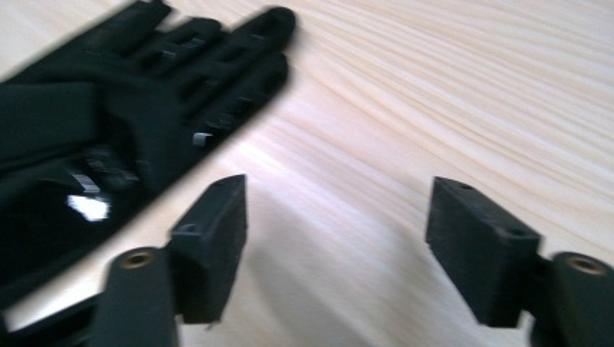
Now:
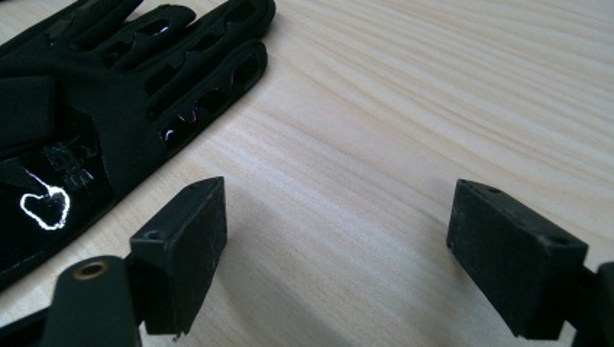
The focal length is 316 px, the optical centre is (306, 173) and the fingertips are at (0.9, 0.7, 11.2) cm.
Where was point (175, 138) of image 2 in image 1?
[205, 142]
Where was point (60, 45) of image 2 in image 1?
[101, 54]
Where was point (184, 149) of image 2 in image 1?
[213, 154]
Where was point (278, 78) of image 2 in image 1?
[302, 90]
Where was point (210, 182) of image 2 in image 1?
[234, 179]
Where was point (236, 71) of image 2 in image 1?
[261, 81]
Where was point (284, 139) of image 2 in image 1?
[308, 148]
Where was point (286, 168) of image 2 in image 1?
[309, 174]
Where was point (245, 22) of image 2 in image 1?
[271, 36]
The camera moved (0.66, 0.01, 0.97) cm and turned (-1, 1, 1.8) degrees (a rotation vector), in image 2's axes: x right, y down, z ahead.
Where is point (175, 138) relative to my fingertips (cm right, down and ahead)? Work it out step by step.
Same point in image 1: (205, 142)
Lens distortion: small
Corrected for the turn = (205, 142) rotated by (1, -1, -1.8) degrees = (198, 140)
Disparity in x = 198 - 175 = 23 px
Pixels from centre = 198 - 306 = -108 px
Depth = (focal length * move right - pixels from centre * move ahead) / disparity = (316 * 0.66 - (-108) * 0.97) / 23 = (208.56 - (-104.76)) / 23 = 313.32 / 23 = 13.6 cm
Right of the camera = (x - centre x) * depth / focal length = (175 - 306) * 13.6 / 316 = -5.6 cm
Down from the camera = (y - centre y) * depth / focal length = (138 - 173) * 13.6 / 316 = -1.5 cm
Offset = (right, down, depth) - fingertips = (-5.6, -1.5, 13.6) - (0.9, 0.7, 11.2) = (-6.5, -2.2, 2.4) cm
Between the fingers? no
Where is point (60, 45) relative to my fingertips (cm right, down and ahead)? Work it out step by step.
Same point in image 1: (101, 54)
Lens distortion: small
Corrected for the turn = (101, 54) rotated by (1, -1, -1.8) degrees = (88, 53)
Disparity in x = 88 - 60 = 28 px
Pixels from centre = 88 - 306 = -218 px
Depth = (focal length * move right - pixels from centre * move ahead) / disparity = (316 * 0.66 - (-218) * 0.97) / 28 = (208.56 - (-211.46)) / 28 = 420.02 / 28 = 15.0 cm
Right of the camera = (x - centre x) * depth / focal length = (60 - 306) * 15.0 / 316 = -11.7 cm
Down from the camera = (y - centre y) * depth / focal length = (45 - 173) * 15.0 / 316 = -6.1 cm
Offset = (right, down, depth) - fingertips = (-11.7, -6.1, 15.0) - (0.9, 0.7, 11.2) = (-12.6, -6.8, 3.8) cm
Between the fingers? no
